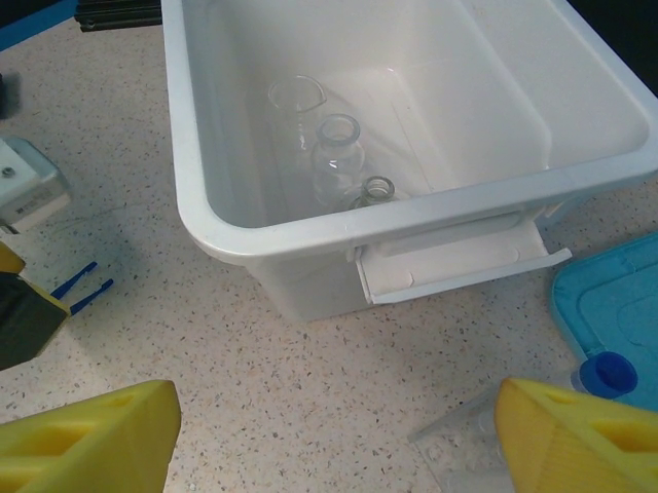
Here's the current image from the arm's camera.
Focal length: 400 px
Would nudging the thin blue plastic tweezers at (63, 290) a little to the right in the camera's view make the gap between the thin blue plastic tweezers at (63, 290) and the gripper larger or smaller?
smaller
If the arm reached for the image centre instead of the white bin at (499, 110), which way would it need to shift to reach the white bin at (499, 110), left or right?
right
